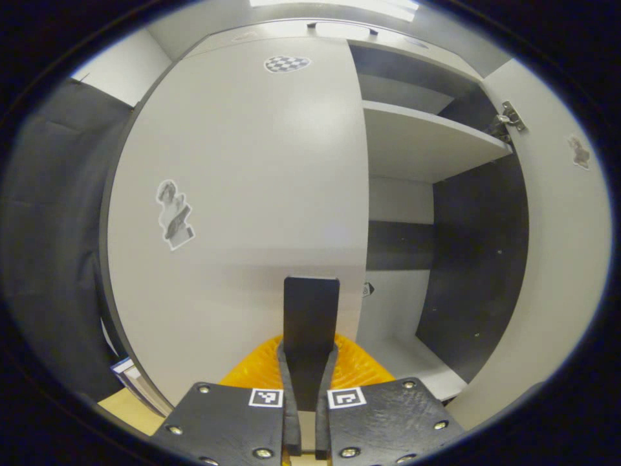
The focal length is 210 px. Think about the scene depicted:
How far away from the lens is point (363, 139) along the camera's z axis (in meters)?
0.154

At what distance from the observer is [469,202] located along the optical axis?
0.953 feet

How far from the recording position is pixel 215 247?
0.149 meters

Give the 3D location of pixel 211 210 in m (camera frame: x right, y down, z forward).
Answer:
(-0.078, -0.020, 0.150)

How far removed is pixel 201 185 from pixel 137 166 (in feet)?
0.337

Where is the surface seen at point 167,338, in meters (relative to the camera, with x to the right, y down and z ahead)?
(-0.148, 0.125, 0.149)

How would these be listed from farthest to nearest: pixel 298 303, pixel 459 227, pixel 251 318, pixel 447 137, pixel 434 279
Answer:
pixel 434 279
pixel 459 227
pixel 447 137
pixel 251 318
pixel 298 303

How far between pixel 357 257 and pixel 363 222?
30 millimetres

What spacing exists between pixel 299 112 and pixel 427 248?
1.366ft

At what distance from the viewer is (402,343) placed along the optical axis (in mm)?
417

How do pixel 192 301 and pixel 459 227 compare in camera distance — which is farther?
pixel 459 227

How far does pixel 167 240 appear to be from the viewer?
0.150 m

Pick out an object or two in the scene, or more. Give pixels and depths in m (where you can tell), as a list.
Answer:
- metal hinge [508,120]
- small sticker [580,152]
- checkered sticker [286,63]
- cut-out figure sticker [174,215]: 0.150 m
- shoe cabinet [407,58]
- pale shelf [420,139]: 0.236 m

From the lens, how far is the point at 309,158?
151 mm

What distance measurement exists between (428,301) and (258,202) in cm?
47.0

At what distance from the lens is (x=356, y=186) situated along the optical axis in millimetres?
152

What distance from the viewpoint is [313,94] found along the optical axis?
152 millimetres

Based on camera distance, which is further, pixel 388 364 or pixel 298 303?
pixel 388 364
